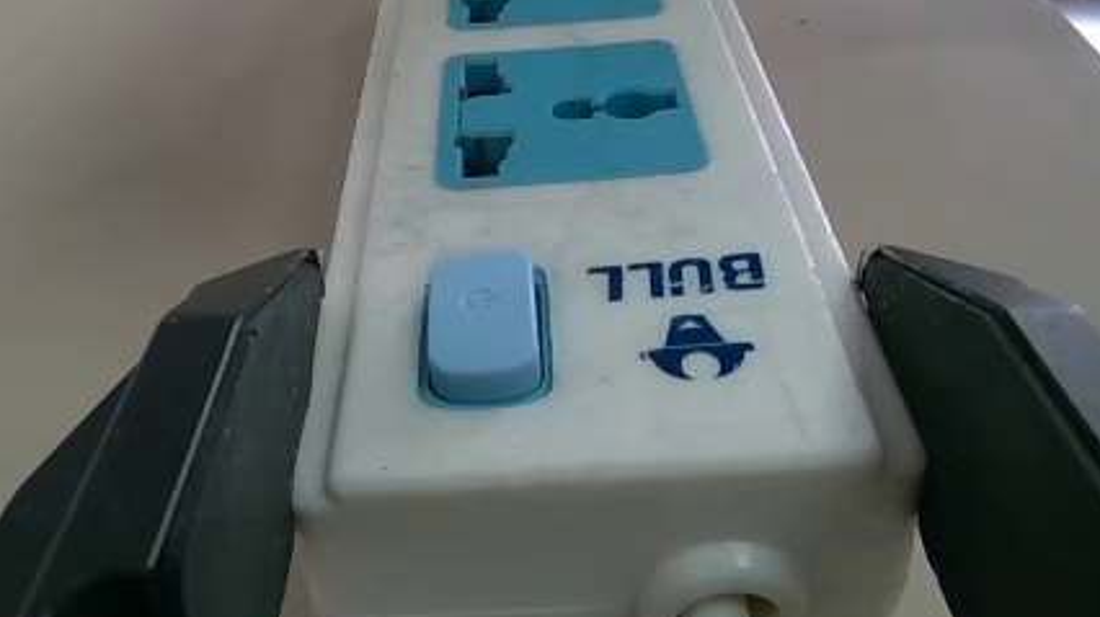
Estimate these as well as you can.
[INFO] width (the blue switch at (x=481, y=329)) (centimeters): 1.2
